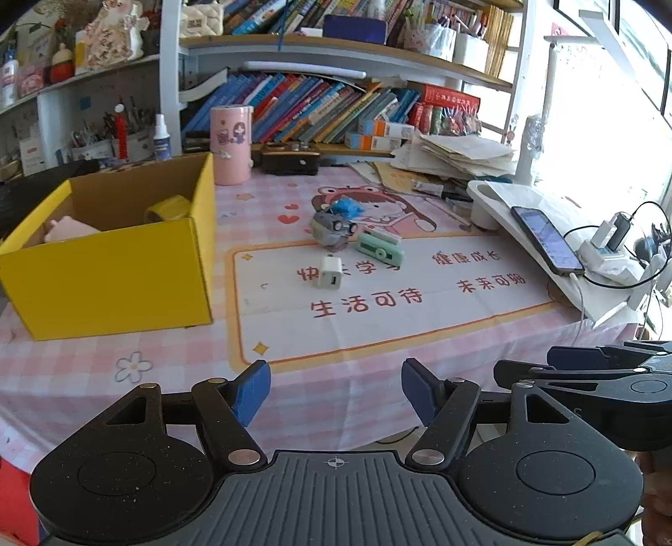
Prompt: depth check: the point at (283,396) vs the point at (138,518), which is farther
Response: the point at (283,396)

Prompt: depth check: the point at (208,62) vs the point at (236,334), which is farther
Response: the point at (208,62)

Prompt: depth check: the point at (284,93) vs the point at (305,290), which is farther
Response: the point at (284,93)

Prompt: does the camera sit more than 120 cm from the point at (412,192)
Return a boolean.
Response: false

